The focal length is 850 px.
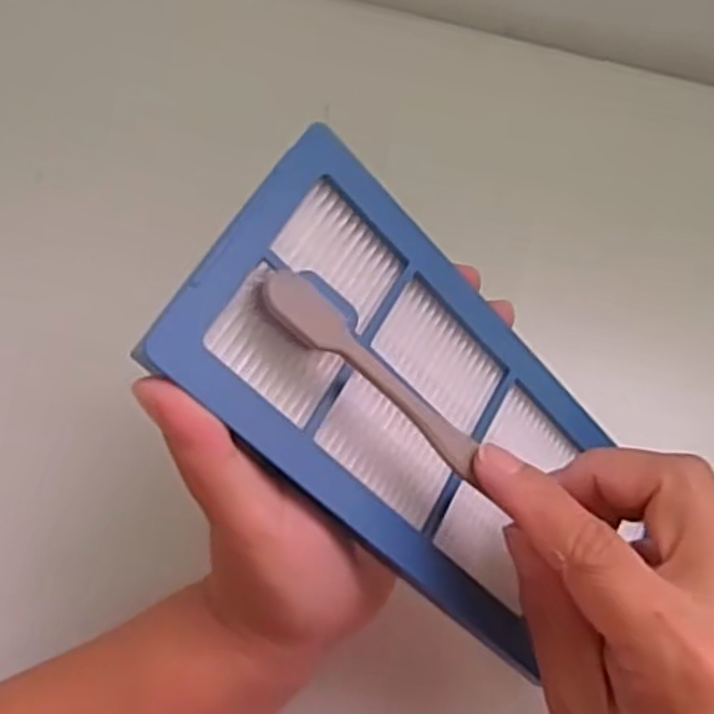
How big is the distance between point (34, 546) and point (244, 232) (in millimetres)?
591

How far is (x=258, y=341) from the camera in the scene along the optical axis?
0.232 m

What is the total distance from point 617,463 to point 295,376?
0.306 feet

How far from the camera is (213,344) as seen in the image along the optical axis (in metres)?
0.221

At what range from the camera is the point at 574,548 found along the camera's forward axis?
0.718 ft

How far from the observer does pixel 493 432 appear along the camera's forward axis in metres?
0.278

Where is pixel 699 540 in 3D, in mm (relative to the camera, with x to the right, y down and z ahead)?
(92, 49, 222)

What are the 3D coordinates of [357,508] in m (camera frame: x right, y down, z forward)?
(0.000, 0.044, 0.244)

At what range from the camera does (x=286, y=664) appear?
262mm

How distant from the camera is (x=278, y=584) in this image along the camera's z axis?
0.771ft

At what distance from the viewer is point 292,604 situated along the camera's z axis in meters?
0.239

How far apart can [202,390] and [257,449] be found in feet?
0.073

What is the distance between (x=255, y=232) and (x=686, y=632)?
0.152 metres

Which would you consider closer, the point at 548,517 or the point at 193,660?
the point at 548,517

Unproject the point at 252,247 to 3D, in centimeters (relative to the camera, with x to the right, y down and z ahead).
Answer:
(-2.8, -2.9, 23.0)

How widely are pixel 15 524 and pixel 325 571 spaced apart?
556mm

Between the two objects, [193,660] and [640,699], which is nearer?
[640,699]

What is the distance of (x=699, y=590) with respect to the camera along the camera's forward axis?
21.8cm

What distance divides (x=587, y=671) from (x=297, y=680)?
9.5cm

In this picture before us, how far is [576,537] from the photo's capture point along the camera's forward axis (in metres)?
0.220
